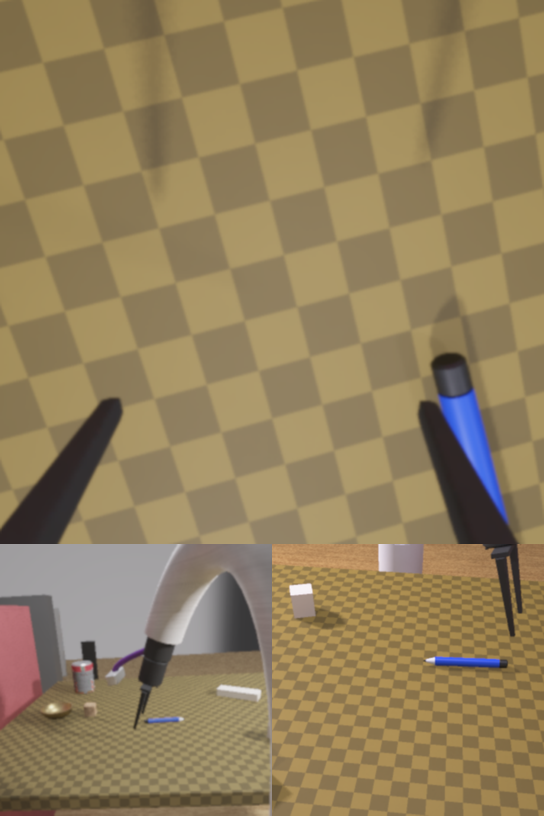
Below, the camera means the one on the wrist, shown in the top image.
[request] Camera distance of point 151,15? Give it in centimeters.
[reply] 11.8 cm.
[request] What's the camera's distance to the pen at pixel 464,417? Give it in centimeters.
[reply] 12.5 cm.
[request] How far into the scene is point 245,356, counting from the camera? Give it in centimeters.
[reply] 13.2 cm.
[request] Looking at this photo, what's the depth of point 489,223? Give it in centimeters.
[reply] 12.7 cm.
